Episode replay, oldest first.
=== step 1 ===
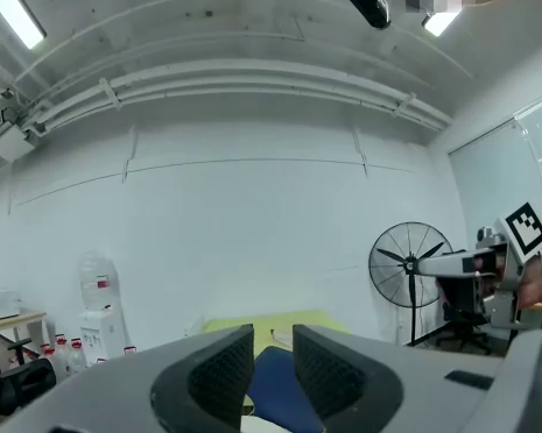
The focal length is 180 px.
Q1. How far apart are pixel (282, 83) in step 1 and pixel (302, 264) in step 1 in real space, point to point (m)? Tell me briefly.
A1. 1.67 metres

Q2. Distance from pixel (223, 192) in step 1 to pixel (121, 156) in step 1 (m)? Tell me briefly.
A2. Just about 1.30 metres.

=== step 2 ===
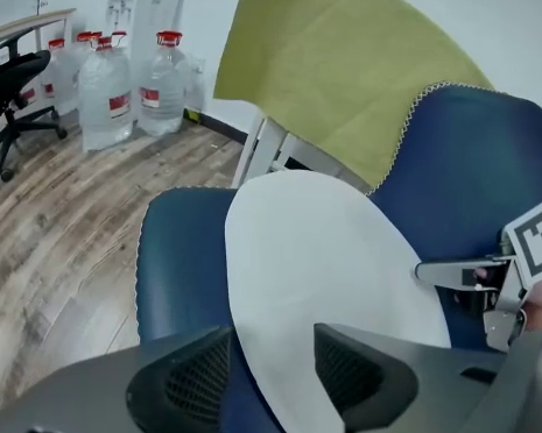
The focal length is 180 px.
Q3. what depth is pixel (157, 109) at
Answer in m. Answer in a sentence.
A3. Its depth is about 0.83 metres.

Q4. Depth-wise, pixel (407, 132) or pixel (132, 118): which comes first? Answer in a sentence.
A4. It looks like pixel (407, 132) is nearer.

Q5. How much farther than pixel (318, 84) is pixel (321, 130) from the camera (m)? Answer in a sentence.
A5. My estimate is 0.05 metres.

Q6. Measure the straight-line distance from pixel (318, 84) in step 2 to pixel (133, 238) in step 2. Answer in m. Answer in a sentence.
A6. They're about 0.74 metres apart.

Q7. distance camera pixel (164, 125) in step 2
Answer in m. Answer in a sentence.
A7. I'd say 0.93 metres.

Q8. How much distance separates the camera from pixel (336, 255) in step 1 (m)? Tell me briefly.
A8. Somewhere near 1.55 metres.

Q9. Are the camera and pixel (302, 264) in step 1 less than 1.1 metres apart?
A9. No.

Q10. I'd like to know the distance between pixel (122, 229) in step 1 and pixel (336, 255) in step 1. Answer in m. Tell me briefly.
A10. About 2.08 metres apart.

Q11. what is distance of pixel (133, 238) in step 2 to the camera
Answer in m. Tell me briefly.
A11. 0.57 metres.

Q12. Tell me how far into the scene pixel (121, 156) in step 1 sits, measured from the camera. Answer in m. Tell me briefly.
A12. Close to 1.60 metres.

